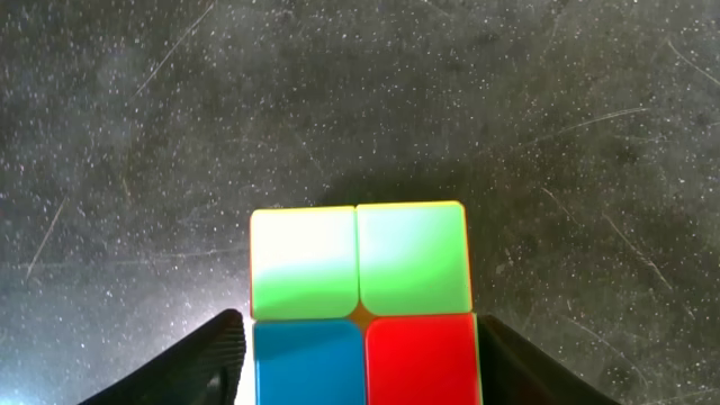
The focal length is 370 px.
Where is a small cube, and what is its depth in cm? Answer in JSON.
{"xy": [304, 245], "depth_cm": 8.3}
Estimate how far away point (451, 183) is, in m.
0.13
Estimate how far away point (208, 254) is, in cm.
13.2
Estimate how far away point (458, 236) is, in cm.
8.4
